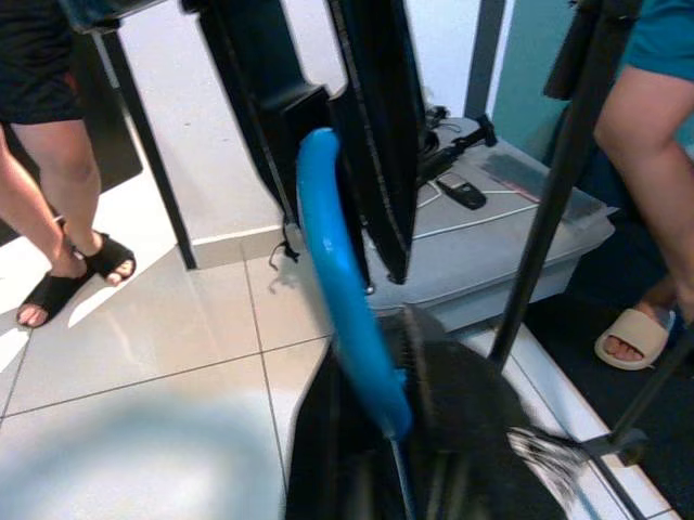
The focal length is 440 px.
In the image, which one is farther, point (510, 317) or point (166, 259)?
point (166, 259)

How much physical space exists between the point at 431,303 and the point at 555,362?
41.1cm

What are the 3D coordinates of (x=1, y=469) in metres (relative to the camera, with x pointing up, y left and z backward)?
(-0.411, 0.655, -0.828)

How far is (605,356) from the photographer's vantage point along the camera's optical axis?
0.940 m

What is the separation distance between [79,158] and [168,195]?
0.851 feet

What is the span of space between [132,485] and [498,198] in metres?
0.870

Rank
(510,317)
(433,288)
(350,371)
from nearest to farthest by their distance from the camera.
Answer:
(350,371) → (510,317) → (433,288)

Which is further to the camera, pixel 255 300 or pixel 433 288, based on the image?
pixel 255 300

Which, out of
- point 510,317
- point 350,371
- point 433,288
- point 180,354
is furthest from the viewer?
point 180,354

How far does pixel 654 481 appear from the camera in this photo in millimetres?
743

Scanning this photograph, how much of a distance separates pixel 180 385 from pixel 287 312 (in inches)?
11.44

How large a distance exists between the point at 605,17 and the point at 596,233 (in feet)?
2.115

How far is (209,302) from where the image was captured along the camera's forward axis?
3.703 feet

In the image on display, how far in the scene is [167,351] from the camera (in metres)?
1.018

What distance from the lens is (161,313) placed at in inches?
44.15

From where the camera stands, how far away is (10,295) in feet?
4.074

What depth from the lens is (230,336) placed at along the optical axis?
1.029 meters

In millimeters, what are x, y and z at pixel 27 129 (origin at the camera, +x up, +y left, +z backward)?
(247, 631, -860)

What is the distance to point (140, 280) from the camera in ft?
4.074

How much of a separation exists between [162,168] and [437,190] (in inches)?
28.06

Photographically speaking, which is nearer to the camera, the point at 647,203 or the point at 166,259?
the point at 647,203

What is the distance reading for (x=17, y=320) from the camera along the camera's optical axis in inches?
44.83

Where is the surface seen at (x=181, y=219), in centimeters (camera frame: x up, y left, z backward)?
(9.7, 46.4, -122.7)
